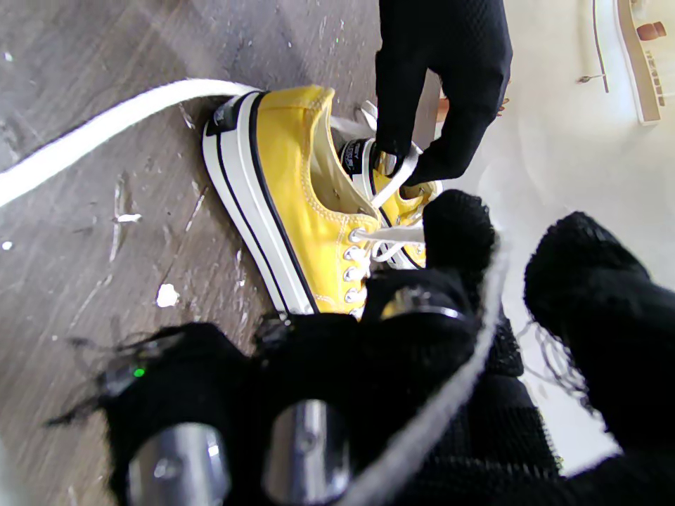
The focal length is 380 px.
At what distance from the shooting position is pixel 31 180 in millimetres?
131

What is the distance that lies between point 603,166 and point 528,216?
0.467 ft

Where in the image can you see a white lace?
(396, 182)

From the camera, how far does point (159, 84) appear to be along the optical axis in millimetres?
183

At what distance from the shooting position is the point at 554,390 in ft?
1.603

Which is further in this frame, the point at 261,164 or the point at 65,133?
the point at 261,164

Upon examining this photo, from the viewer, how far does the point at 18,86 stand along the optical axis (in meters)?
0.129

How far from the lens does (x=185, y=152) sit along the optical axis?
196 mm

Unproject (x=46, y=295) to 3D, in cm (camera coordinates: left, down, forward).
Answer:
(9.5, 1.4, 13.4)

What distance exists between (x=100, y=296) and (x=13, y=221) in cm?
3.8

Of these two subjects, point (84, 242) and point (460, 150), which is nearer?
point (84, 242)

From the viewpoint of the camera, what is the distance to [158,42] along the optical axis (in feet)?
0.599

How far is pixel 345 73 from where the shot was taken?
42.1 cm

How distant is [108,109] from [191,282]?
3.17 inches

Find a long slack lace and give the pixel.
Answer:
(63, 150)

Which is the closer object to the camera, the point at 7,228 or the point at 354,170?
the point at 7,228

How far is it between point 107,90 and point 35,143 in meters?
0.038

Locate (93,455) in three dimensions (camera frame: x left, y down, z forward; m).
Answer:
(0.089, 0.074, 0.146)

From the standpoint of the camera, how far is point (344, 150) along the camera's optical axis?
352mm
